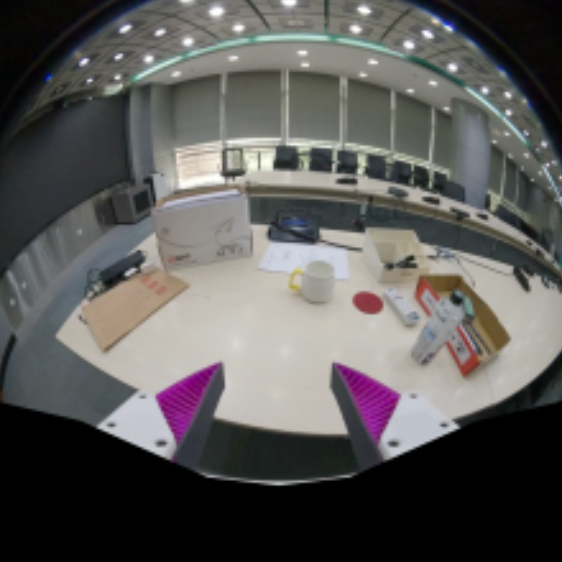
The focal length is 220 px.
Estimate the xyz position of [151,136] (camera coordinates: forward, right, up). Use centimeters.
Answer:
(314.4, -256.5, 288.5)

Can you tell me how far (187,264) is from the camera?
71.4cm

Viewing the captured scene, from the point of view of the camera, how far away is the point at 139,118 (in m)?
2.734

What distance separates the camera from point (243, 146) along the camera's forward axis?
441.4cm

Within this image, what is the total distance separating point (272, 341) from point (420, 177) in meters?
5.987

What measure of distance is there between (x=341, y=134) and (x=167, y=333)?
5.412m

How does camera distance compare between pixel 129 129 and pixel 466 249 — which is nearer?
pixel 466 249

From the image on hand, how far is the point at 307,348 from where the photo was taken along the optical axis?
471mm

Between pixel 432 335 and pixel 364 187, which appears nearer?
pixel 432 335

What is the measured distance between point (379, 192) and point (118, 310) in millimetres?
2013

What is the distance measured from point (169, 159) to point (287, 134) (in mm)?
2723

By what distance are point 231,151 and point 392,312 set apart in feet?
16.368

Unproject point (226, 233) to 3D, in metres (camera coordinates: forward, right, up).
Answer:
(0.704, -0.179, 0.155)

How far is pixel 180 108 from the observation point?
11.718 ft

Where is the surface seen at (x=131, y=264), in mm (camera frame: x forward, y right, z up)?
(686, -549, 62)

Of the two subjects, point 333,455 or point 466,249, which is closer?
point 333,455

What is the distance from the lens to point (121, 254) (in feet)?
7.918

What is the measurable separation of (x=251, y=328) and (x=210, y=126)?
527.7cm

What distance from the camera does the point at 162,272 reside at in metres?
0.699

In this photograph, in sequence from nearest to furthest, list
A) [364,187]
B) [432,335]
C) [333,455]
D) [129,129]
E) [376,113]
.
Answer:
[432,335]
[333,455]
[364,187]
[129,129]
[376,113]

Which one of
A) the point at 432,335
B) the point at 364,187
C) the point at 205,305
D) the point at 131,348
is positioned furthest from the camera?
the point at 364,187

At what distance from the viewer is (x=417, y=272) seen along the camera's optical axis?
2.161ft

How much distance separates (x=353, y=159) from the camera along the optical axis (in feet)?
13.878
